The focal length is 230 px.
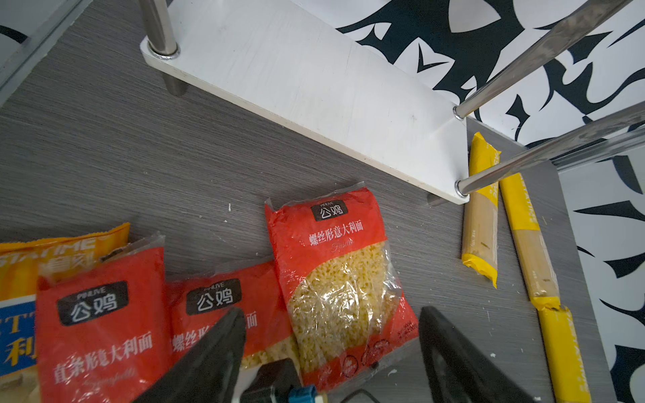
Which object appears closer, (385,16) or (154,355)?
(154,355)

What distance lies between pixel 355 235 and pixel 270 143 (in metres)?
0.182

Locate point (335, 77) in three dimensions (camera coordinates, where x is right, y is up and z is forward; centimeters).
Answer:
(0.8, 16.7, 34.9)

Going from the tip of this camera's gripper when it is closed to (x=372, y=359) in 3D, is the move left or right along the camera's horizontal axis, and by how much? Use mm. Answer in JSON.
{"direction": "right", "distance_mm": 54}

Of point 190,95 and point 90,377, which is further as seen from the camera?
point 190,95

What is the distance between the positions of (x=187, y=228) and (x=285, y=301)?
0.144 m

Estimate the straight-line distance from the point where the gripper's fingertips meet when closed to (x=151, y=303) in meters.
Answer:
0.186

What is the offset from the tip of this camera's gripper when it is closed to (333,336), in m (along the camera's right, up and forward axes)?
(0.004, -0.112, 0.179)

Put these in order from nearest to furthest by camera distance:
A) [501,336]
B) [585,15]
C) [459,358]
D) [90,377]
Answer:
[459,358] → [90,377] → [585,15] → [501,336]

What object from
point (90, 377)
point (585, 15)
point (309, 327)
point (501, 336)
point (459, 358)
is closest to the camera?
point (459, 358)

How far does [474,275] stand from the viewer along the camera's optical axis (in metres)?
0.433

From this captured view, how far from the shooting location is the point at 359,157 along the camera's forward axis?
0.334m

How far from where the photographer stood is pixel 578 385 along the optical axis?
0.415 meters

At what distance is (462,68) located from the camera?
1.714ft

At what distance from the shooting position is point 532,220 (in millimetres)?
516

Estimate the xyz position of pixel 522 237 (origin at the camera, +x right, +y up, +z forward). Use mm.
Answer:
(424, -93, 497)

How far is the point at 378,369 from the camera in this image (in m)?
0.312

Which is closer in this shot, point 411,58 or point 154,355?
point 154,355

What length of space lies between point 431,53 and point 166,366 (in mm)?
642

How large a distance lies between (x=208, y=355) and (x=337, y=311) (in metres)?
0.236

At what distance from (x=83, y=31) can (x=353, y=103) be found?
1.189 ft

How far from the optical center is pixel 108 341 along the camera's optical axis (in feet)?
0.576

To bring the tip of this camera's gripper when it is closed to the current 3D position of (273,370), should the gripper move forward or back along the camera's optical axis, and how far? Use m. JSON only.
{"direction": "forward", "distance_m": 0.056}

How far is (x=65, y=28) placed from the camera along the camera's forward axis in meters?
0.282

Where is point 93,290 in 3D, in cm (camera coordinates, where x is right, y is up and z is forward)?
(-18.9, -7.3, 18.0)

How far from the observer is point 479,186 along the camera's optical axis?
14.26 inches

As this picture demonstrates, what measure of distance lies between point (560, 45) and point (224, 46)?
0.456 metres
